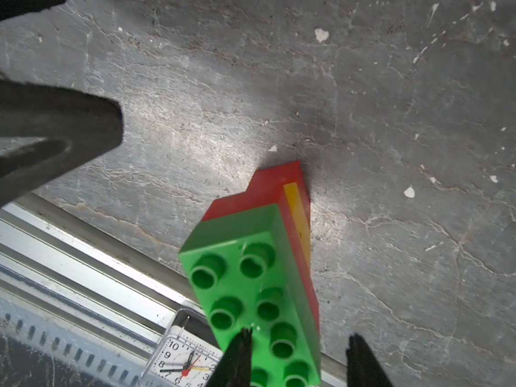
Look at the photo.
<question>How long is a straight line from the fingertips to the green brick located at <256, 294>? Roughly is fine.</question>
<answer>2 centimetres.</answer>
